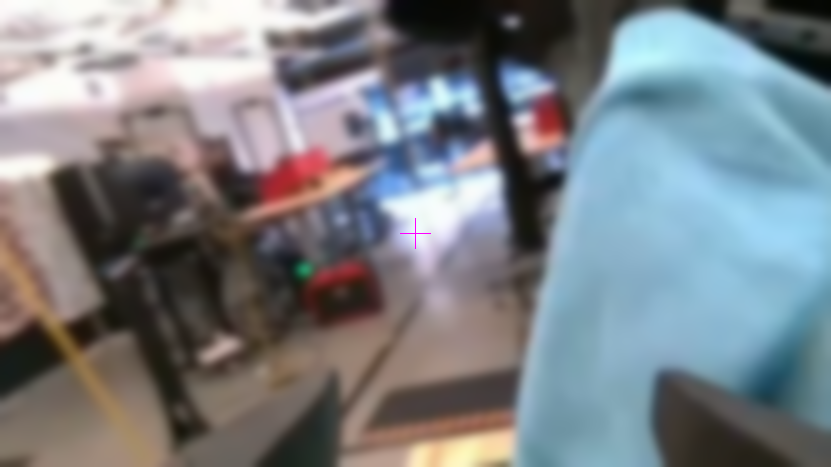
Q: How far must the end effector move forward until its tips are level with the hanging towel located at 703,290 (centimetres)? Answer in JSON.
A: {"result_cm": 2.7}
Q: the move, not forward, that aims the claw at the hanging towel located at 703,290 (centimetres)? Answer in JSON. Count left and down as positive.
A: {"left_cm": -4.2, "down_cm": -1.2}
